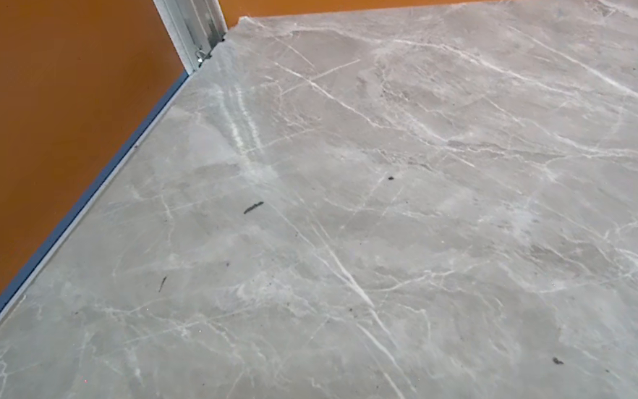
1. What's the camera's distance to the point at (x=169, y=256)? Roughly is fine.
27 centimeters or so.
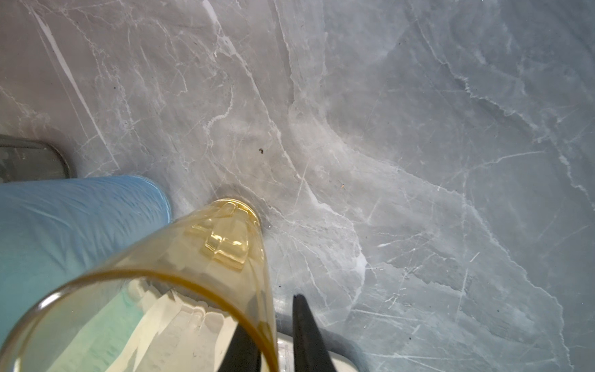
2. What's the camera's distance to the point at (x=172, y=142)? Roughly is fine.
19 centimeters or so.
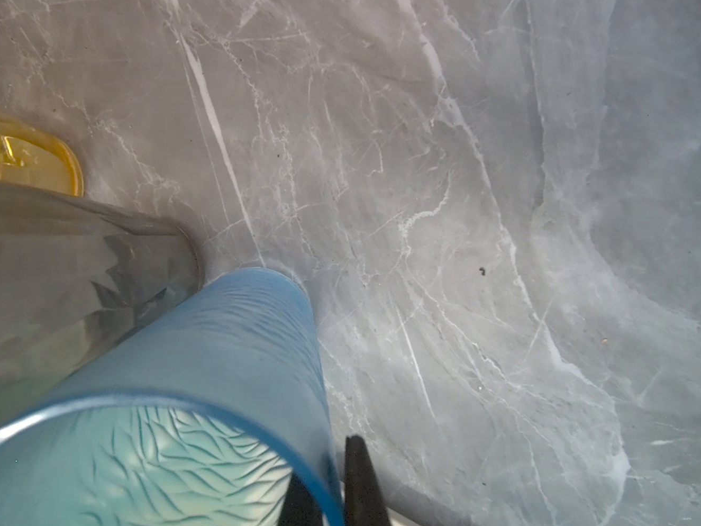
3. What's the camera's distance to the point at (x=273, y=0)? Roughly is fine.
20 centimeters or so.
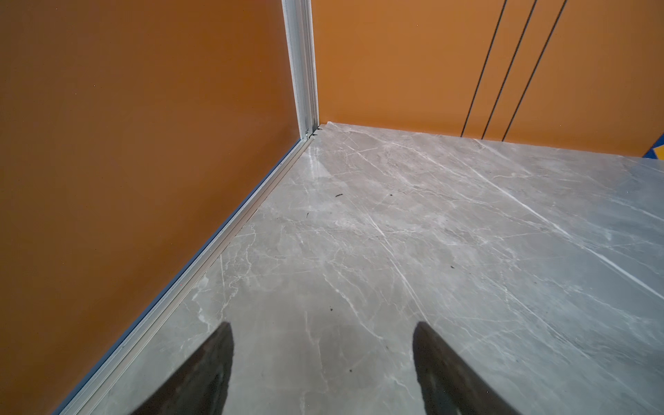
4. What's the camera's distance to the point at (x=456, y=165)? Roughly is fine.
39 centimeters or so.
